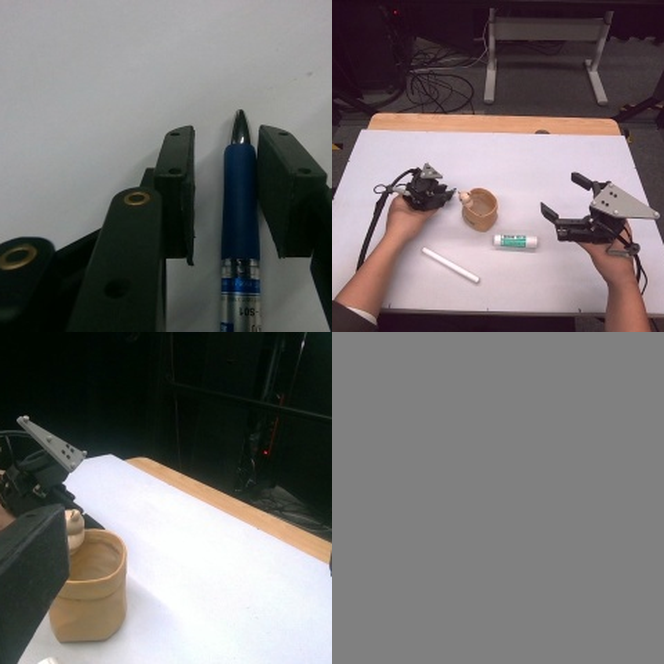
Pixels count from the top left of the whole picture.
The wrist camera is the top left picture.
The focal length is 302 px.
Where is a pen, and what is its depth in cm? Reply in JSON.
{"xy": [239, 208], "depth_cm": 9.2}
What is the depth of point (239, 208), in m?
0.092
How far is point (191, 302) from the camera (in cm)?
9.5
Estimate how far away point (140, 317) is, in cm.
4.5
